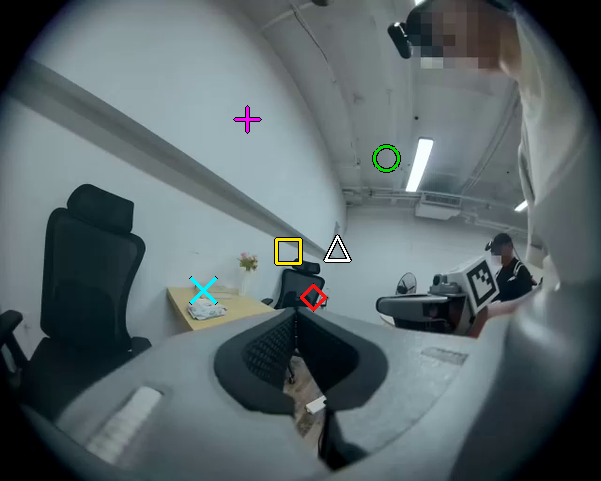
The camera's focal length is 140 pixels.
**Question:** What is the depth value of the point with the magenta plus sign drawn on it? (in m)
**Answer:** 0.84 metres.

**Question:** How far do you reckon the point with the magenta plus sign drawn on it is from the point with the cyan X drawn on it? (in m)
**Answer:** 1.26 metres.

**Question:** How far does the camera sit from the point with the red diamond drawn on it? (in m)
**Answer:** 1.64 metres.

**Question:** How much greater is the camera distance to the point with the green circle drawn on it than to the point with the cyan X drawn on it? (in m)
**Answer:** 1.50 metres.

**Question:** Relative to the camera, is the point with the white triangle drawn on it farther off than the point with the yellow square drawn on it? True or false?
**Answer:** True.

